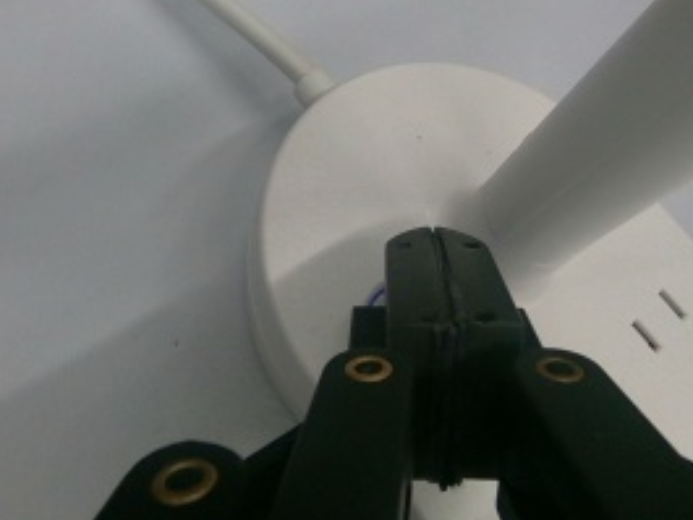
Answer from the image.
The spot at (642, 184) from the spot at (673, 147), distance (m)?
0.009
Depth check: which is nearer the camera, the spot at (571, 212) or the spot at (558, 414)?
spot at (558, 414)
Compared with the spot at (673, 147), is the spot at (82, 461) farther from the camera?
Yes.
